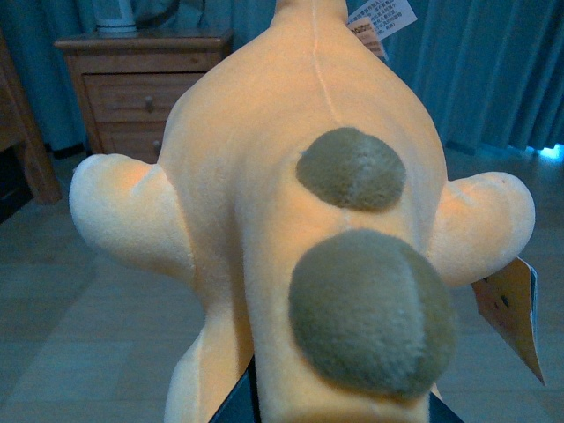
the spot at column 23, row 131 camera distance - 44 in
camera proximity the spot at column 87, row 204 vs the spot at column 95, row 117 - the spot at column 87, row 204
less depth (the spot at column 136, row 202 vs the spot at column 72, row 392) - the spot at column 136, row 202
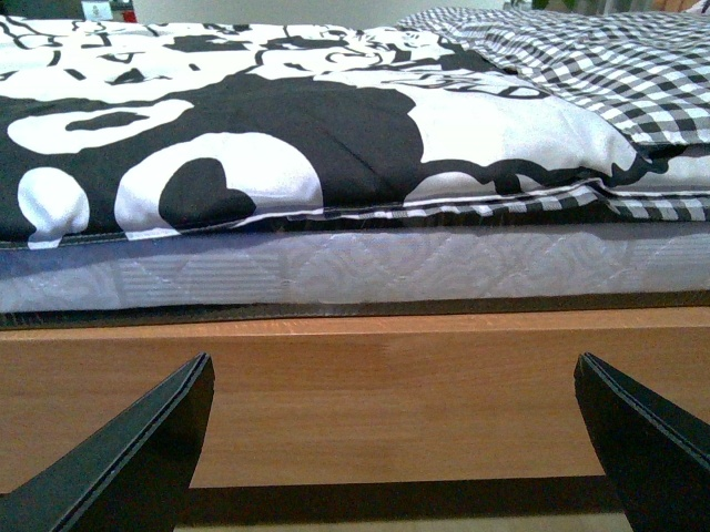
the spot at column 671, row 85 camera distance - 12 in
